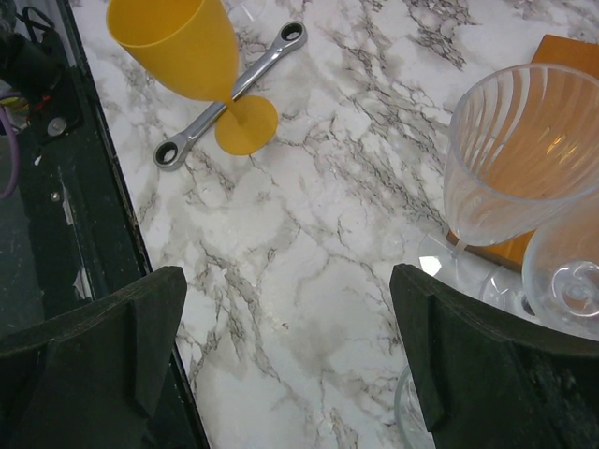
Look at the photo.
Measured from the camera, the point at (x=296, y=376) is 13 inches away.
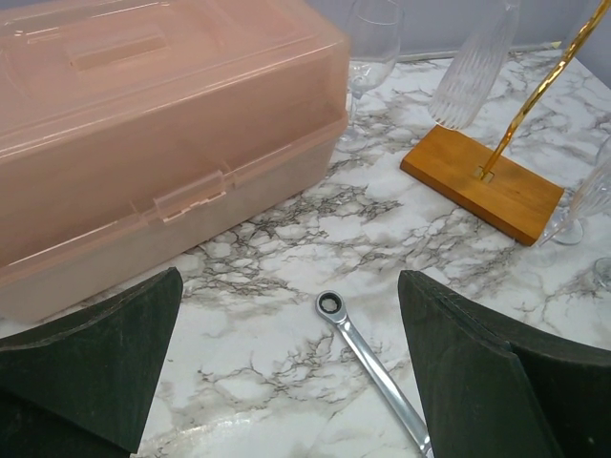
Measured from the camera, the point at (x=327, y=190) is 21 inches away.
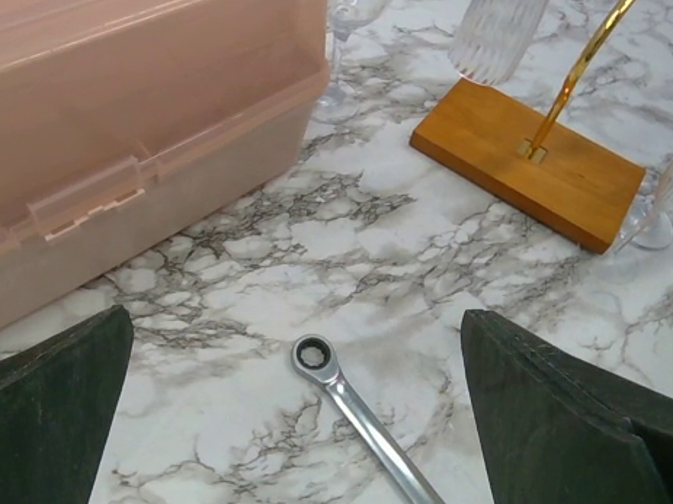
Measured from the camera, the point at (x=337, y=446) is 16 inches away.
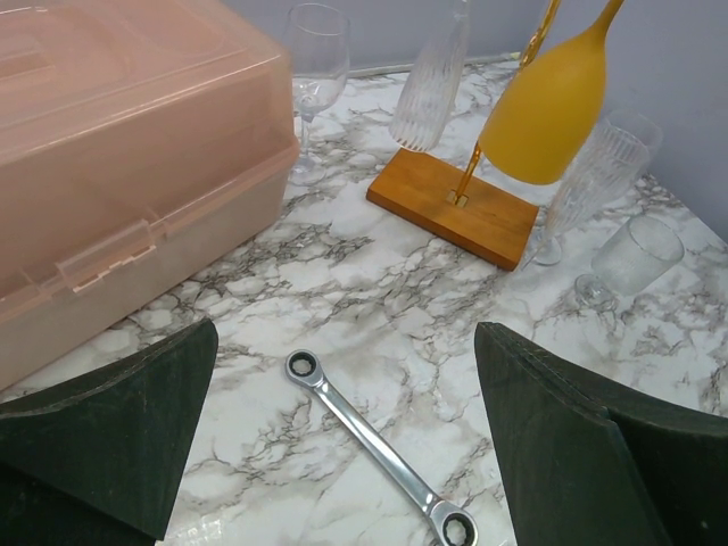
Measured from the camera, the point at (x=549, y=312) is 21 inches away.
